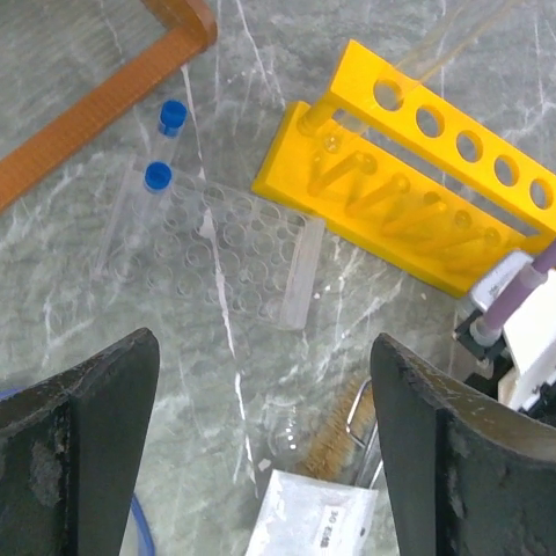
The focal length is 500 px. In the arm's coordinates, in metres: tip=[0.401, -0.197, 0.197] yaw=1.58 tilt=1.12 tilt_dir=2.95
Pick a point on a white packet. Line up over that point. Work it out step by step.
White packet: pixel (316, 512)
Spot straight below the gripper: (165, 358)
Offset right in the image ≈ 0.096 m
Offset up in the image ≈ -0.096 m
Image right, in the arm's axes = (cos(yaw), sin(yaw)) = (cos(1.58), sin(1.58)) = (-0.009, 1.000)
Image up, in the arm's axes = (-sin(yaw), cos(yaw)) = (-1.000, -0.009)
Move = offset right * image right + offset up * image up = 0.096 * (-0.009, 1.000) + (-0.096) * (-1.000, -0.009) = (0.095, 0.097) m
Goal = tip + move = (0.401, -0.197) + (0.095, 0.097) = (0.496, -0.100) m
Length of the move = sqrt(0.095^2 + 0.097^2) = 0.136 m
Lined up before moving (within 0.02 m)? 0.136 >= 0.02, so no
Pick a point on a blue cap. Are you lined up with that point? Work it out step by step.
Blue cap: pixel (174, 109)
Spot straight below the gripper: (165, 358)
Offset right in the image ≈ -0.016 m
Offset up in the image ≈ 0.123 m
Image right, in the arm's axes = (cos(yaw), sin(yaw)) = (cos(1.58), sin(1.58)) = (-0.009, 1.000)
Image up, in the arm's axes = (-sin(yaw), cos(yaw)) = (-1.000, -0.009)
Move = offset right * image right + offset up * image up = -0.016 * (-0.009, 1.000) + 0.123 * (-1.000, -0.009) = (-0.123, -0.017) m
Goal = tip + move = (0.401, -0.197) + (-0.123, -0.017) = (0.278, -0.214) m
Length of the move = sqrt((-0.123)^2 + (-0.017)^2) = 0.124 m
Lined up (within 0.02 m)? 0.124 >= 0.02, so no
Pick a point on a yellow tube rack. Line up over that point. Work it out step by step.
Yellow tube rack: pixel (330, 174)
Spot straight below the gripper: (165, 358)
Offset right in the image ≈ 0.091 m
Offset up in the image ≈ 0.119 m
Image right, in the arm's axes = (cos(yaw), sin(yaw)) = (cos(1.58), sin(1.58)) = (-0.009, 1.000)
Image up, in the arm's axes = (-sin(yaw), cos(yaw)) = (-1.000, -0.009)
Move = offset right * image right + offset up * image up = 0.091 * (-0.009, 1.000) + 0.119 * (-1.000, -0.009) = (-0.120, 0.090) m
Goal = tip + move = (0.401, -0.197) + (-0.120, 0.090) = (0.281, -0.107) m
Length of the move = sqrt((-0.120)^2 + 0.090^2) = 0.150 m
Lined up before moving (within 0.02 m)? 0.150 >= 0.02, so no
